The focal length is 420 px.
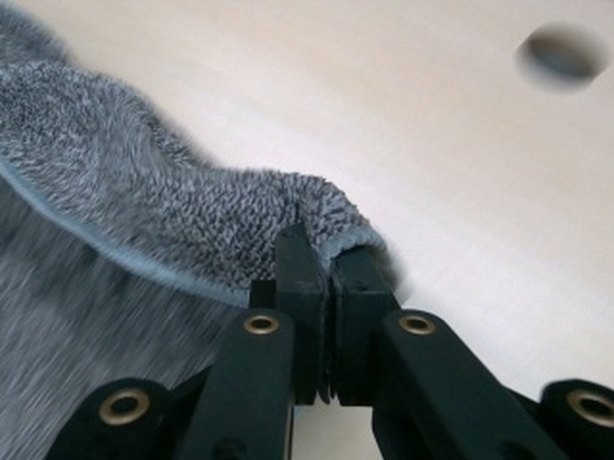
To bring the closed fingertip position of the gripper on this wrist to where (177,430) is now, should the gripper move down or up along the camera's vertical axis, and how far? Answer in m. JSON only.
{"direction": "down", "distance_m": 0.025}

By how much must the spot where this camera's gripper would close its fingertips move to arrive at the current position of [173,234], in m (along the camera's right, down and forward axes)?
(-0.052, -0.005, 0.045)

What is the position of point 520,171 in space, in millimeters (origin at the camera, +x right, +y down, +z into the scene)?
(115, -32, 232)

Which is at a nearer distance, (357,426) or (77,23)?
(357,426)

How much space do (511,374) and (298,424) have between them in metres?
0.09

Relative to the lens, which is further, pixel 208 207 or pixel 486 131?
pixel 486 131

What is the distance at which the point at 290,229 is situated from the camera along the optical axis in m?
0.13

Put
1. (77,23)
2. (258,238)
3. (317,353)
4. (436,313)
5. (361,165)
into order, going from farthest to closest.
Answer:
(77,23), (361,165), (436,313), (258,238), (317,353)

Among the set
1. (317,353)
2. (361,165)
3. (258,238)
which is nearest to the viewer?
(317,353)

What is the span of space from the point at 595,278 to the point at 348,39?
195 mm

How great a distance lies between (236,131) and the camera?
237 millimetres

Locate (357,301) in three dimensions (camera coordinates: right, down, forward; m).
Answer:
(0.010, 0.014, 0.083)

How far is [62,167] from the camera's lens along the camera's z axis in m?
0.18

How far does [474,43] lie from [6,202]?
295mm

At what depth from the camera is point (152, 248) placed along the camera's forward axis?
0.514ft

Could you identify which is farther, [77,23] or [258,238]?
[77,23]

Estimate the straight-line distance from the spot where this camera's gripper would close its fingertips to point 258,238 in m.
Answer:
0.04

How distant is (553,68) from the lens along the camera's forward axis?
0.27m

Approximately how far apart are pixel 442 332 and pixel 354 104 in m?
0.20

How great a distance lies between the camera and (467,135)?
0.793 ft

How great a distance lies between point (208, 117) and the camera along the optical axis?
240 mm

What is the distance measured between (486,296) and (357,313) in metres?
0.14

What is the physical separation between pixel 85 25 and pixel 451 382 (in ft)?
1.03

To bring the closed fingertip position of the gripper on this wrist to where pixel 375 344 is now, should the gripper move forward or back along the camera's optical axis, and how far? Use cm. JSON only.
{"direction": "back", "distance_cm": 2.9}

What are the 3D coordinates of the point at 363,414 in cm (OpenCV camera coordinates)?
(2.3, 7.8, 17.6)

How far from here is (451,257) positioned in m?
0.21

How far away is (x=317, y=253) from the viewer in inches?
4.23
